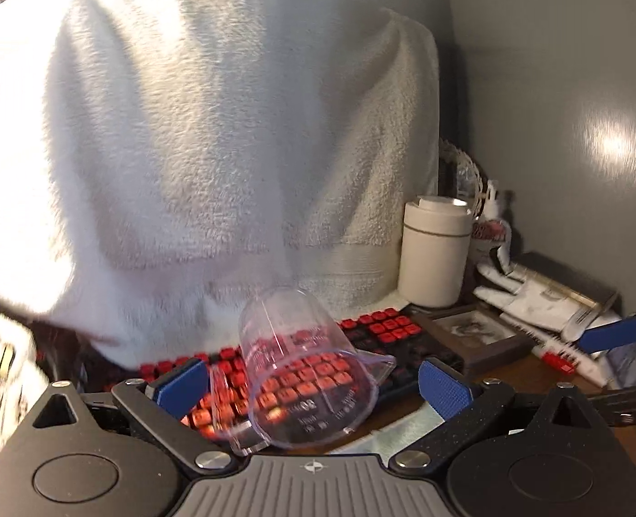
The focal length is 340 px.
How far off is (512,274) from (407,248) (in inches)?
6.69

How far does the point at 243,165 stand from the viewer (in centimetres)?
31.2

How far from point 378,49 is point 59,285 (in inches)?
17.29

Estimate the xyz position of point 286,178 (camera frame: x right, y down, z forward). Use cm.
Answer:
(-3.4, -8.6, 35.6)

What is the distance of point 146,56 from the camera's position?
23.0 cm

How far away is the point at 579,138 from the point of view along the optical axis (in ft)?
1.199

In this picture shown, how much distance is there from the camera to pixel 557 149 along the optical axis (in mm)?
403

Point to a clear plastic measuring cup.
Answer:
(303,373)

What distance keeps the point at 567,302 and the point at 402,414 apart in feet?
0.895

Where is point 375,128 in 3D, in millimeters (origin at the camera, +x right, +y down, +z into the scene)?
(72, -165, 401)

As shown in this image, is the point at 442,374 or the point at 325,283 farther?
the point at 325,283

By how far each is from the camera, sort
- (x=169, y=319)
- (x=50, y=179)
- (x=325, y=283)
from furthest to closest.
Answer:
(x=325, y=283) > (x=169, y=319) > (x=50, y=179)

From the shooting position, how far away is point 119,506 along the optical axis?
1.42 inches

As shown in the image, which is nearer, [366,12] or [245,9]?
[245,9]

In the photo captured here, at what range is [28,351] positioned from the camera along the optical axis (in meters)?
0.155

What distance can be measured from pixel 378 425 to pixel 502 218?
1.245ft

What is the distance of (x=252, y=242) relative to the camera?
0.352 m

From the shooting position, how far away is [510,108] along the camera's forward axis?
463 millimetres
